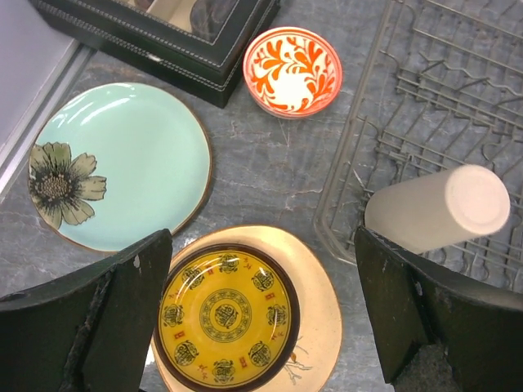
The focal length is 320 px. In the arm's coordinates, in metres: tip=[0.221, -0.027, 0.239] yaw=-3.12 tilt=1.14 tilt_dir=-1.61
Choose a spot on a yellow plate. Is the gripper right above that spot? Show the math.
Yellow plate: at (225, 334)
Where the gripper would land: (241, 263)
Error right in the image ≈ -0.016 m
Error up in the image ≈ -0.074 m
Image right, in the arm's axes = (cos(yaw), sin(yaw)) = (cos(-3.12), sin(-3.12)) = (-1.000, -0.022)
Image up, in the arm's axes = (-sin(yaw), cos(yaw)) = (0.022, -1.000)
Move = error right · image right + error up · image up = -0.016 · (-1.000, -0.022) + (-0.074) · (0.022, -1.000) = (0.014, 0.074) m
New position = tip + move = (0.221, -0.027) + (0.014, 0.074) = (0.235, 0.047) m
Distance to move = √(0.014² + 0.074²) = 0.075 m
Lined up (within 0.02 m)? 0.075 ≥ 0.02, so no
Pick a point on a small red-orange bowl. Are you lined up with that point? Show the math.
Small red-orange bowl: at (292, 71)
Where the gripper would land: (241, 263)
Error right in the image ≈ 0.062 m
Error up in the image ≈ 0.242 m
Image right, in the arm's axes = (cos(yaw), sin(yaw)) = (cos(-3.12), sin(-3.12)) = (-1.000, -0.022)
Image up, in the arm's axes = (-sin(yaw), cos(yaw)) = (0.022, -1.000)
Move = error right · image right + error up · image up = 0.062 · (-1.000, -0.022) + 0.242 · (0.022, -1.000) = (-0.057, -0.243) m
New position = tip + move = (0.221, -0.027) + (-0.057, -0.243) = (0.164, -0.270) m
Distance to move = √((-0.057)² + (-0.243)²) = 0.250 m
Lined up (within 0.02 m)? 0.250 ≥ 0.02, so no
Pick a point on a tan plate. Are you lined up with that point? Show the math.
Tan plate: at (306, 371)
Where the gripper would land: (241, 263)
Error right in the image ≈ 0.070 m
Error up in the image ≈ -0.113 m
Image right, in the arm's axes = (cos(yaw), sin(yaw)) = (cos(-3.12), sin(-3.12)) = (-1.000, -0.022)
Image up, in the arm's axes = (-sin(yaw), cos(yaw)) = (0.022, -1.000)
Move = error right · image right + error up · image up = 0.070 · (-1.000, -0.022) + (-0.113) · (0.022, -1.000) = (-0.072, 0.111) m
New position = tip + move = (0.221, -0.027) + (-0.072, 0.111) = (0.149, 0.084) m
Distance to move = √((-0.072)² + 0.111²) = 0.132 m
Lined up (within 0.02 m)? 0.132 ≥ 0.02, so no
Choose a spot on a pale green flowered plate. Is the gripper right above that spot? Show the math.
Pale green flowered plate: at (120, 159)
Where the gripper would land: (241, 263)
Error right in the image ≈ -0.142 m
Error up in the image ≈ 0.119 m
Image right, in the arm's axes = (cos(yaw), sin(yaw)) = (cos(-3.12), sin(-3.12)) = (-1.000, -0.022)
Image up, in the arm's axes = (-sin(yaw), cos(yaw)) = (0.022, -1.000)
Move = error right · image right + error up · image up = -0.142 · (-1.000, -0.022) + 0.119 · (0.022, -1.000) = (0.145, -0.116) m
New position = tip + move = (0.221, -0.027) + (0.145, -0.116) = (0.366, -0.143) m
Distance to move = √(0.145² + (-0.116)²) = 0.186 m
Lined up (within 0.02 m)? 0.186 ≥ 0.02, so no
